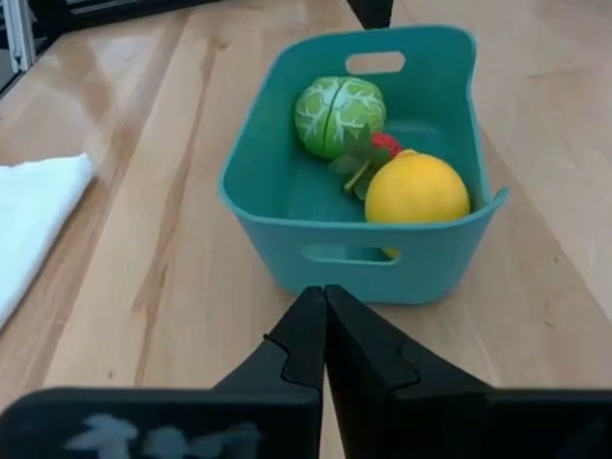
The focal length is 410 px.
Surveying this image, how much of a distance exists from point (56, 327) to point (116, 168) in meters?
0.13

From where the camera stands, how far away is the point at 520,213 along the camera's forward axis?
20.8 centimetres

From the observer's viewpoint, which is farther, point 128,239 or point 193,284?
point 128,239

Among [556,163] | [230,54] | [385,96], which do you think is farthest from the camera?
[230,54]

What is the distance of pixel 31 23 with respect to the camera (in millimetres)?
475

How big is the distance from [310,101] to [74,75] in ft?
1.06

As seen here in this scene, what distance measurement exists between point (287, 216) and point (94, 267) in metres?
0.11

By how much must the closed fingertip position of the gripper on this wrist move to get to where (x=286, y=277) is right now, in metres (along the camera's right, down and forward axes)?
(-0.012, 0.001, 0.067)

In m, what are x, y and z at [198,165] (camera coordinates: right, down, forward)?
(-0.073, -0.043, 0.276)

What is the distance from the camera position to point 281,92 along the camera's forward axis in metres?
0.23

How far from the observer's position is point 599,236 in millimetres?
193

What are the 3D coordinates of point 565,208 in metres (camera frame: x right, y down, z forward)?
(0.125, -0.010, 0.207)

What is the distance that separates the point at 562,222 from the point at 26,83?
505 millimetres

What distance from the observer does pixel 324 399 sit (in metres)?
0.15

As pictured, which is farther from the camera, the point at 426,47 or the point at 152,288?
the point at 426,47

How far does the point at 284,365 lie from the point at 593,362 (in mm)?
142

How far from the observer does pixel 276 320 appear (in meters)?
0.18

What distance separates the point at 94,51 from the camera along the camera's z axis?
46.8cm

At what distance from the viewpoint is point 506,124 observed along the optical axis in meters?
0.26

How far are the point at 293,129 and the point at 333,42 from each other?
5.4cm

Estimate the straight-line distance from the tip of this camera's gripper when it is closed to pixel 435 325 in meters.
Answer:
0.08

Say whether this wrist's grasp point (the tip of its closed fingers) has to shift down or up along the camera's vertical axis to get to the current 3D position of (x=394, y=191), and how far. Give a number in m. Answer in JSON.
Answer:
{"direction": "up", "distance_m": 0.034}

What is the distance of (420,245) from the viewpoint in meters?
0.14

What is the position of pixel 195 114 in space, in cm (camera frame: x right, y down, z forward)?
(-8.8, -9.2, 32.5)

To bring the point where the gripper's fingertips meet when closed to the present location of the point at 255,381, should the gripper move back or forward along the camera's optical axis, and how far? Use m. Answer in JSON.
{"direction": "back", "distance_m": 0.051}

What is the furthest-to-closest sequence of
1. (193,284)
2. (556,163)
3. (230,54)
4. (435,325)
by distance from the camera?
(230,54), (556,163), (193,284), (435,325)

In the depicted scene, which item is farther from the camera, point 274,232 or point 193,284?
point 193,284
